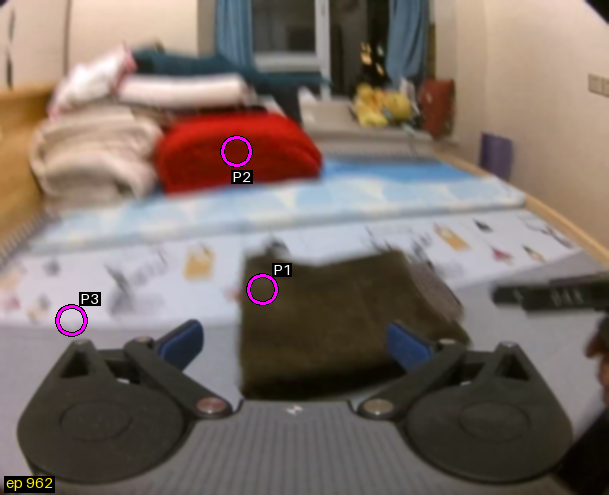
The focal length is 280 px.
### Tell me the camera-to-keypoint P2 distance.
87.3 centimetres

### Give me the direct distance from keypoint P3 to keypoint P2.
69.8 centimetres

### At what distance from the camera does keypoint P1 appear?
42.0 centimetres

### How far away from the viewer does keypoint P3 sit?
41.4 centimetres

